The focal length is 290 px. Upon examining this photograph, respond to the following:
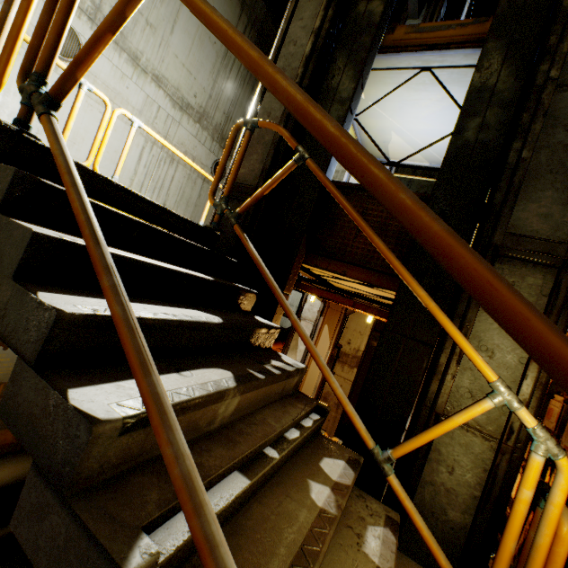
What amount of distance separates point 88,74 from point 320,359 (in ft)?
29.2

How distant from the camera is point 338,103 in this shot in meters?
3.70

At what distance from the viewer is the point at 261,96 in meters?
3.77

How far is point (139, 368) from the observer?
3.42 ft

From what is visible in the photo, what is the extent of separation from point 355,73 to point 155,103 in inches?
288

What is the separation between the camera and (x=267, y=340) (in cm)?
273

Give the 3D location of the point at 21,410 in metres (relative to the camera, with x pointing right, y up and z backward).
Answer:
(-0.98, -0.47, -1.07)

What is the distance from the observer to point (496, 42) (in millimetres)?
3038

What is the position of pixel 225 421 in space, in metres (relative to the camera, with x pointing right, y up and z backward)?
(-0.34, -0.79, -1.65)

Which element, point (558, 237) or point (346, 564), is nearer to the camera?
point (346, 564)

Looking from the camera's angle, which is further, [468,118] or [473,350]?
[468,118]

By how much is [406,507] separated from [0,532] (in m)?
10.0

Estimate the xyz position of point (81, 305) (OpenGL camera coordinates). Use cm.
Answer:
(-88, -9, -125)

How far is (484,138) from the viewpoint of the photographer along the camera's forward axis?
9.63ft

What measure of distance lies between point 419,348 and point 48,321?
2903 mm

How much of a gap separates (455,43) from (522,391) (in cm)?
416

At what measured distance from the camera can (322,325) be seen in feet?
23.1

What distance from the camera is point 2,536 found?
6851mm

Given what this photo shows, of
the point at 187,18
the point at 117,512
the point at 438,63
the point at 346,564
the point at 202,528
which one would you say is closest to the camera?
the point at 202,528

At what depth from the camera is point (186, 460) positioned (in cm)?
93

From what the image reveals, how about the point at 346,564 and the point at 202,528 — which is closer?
the point at 202,528

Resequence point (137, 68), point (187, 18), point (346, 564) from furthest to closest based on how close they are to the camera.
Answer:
point (187, 18), point (137, 68), point (346, 564)

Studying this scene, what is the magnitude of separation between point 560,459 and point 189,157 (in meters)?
11.2
